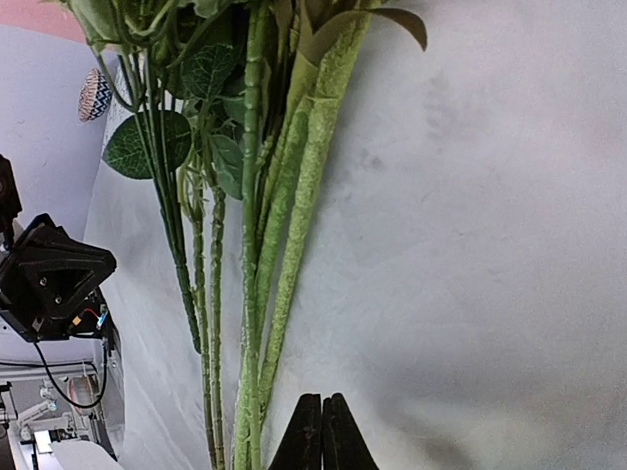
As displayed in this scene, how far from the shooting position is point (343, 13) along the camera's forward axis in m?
0.090

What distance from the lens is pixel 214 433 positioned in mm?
185

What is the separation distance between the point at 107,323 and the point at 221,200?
45.1cm

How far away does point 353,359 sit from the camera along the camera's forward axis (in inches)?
4.55

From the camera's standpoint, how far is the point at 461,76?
0.087 metres

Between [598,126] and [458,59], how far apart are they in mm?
46

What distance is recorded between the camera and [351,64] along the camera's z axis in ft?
0.344

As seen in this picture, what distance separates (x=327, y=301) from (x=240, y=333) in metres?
0.067

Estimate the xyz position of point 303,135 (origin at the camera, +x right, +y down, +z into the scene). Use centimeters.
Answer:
(-0.4, -3.5, 11.7)

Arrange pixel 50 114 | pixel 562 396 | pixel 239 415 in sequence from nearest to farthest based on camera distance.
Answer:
pixel 562 396 < pixel 239 415 < pixel 50 114

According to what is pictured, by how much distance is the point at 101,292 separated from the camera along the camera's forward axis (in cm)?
52.4

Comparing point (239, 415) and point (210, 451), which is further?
point (210, 451)

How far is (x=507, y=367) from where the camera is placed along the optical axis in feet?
0.251

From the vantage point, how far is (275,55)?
0.118 meters

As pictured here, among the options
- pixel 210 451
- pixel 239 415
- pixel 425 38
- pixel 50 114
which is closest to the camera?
pixel 425 38

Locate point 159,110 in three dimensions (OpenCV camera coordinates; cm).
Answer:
(-6.1, -4.9, 12.0)

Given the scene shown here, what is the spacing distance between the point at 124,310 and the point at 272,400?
0.326 metres

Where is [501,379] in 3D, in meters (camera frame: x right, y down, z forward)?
(0.051, 0.039, 0.077)

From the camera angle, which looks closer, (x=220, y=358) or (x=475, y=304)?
(x=475, y=304)

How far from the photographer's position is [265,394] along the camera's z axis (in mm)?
146

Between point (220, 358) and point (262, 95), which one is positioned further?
point (220, 358)

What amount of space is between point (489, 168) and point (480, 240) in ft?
0.065

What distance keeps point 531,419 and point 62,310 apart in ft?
0.993
